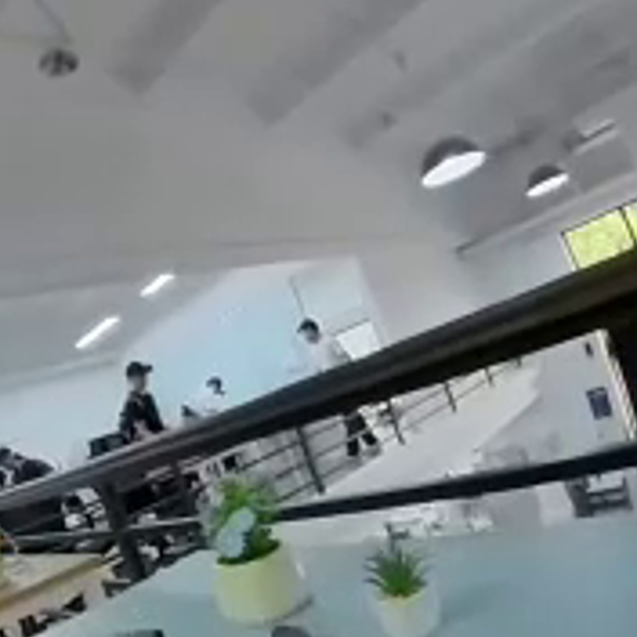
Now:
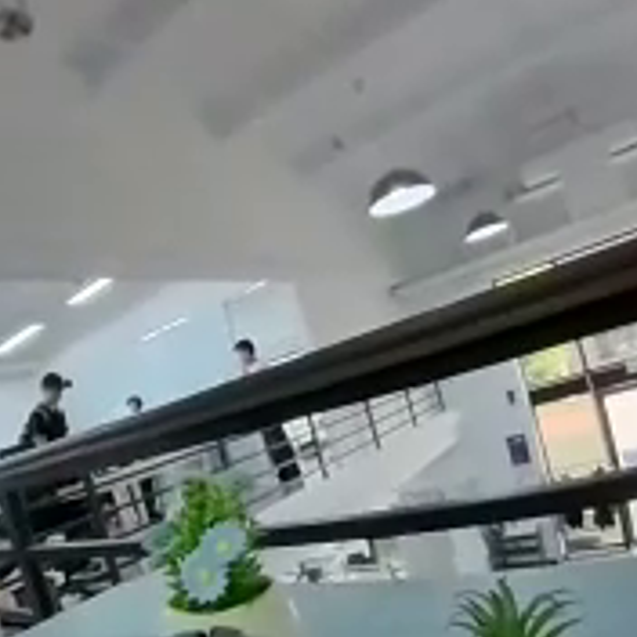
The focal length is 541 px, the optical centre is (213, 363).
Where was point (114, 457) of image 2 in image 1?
[190, 451]
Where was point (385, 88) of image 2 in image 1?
[426, 55]
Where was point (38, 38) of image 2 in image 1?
[83, 67]
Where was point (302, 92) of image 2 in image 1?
[343, 70]
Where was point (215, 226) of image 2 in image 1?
[272, 211]
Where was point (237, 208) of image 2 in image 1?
[292, 190]
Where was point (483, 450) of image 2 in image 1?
[563, 405]
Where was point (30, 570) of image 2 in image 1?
[127, 546]
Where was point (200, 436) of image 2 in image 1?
[265, 429]
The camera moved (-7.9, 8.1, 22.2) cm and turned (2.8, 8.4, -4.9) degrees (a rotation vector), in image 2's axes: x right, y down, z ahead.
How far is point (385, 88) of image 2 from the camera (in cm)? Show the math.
Same point in image 1: (426, 55)
Lens distortion: too large to triangulate
Depth by eye ≈ 456.1 cm
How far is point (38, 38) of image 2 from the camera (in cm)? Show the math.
Same point in image 1: (83, 67)
Lens distortion: too large to triangulate
Depth by eye ≈ 319.3 cm
